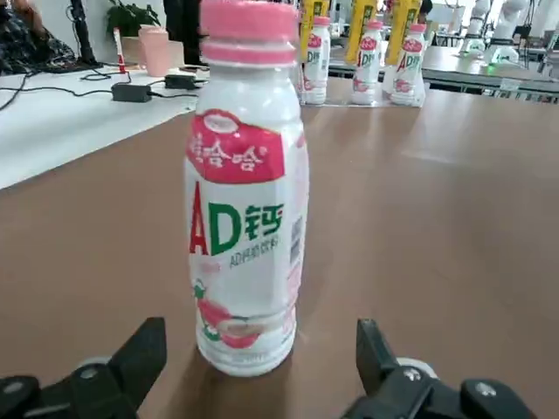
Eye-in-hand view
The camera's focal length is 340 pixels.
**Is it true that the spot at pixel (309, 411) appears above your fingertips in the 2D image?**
no

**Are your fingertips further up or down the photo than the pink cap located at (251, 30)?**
down

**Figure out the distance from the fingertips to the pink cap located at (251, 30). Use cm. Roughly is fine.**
12 cm

